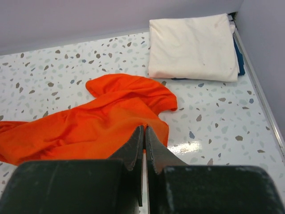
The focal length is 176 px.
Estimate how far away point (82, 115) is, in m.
0.480
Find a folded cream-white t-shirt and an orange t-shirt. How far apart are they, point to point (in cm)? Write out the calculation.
Folded cream-white t-shirt: at (191, 47), depth ≈ 50.5 cm
Orange t-shirt: at (98, 121), depth ≈ 46.4 cm
Gap in the image plane ≈ 33.3 cm
Depth gap = 50.5 − 46.4 = 4.1 cm
Straight-line distance = √(gap in the image plane² + depth gap²) = √(33.3² + 4.1²) = 33.6 cm
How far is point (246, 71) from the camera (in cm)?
53.5
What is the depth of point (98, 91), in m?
0.504
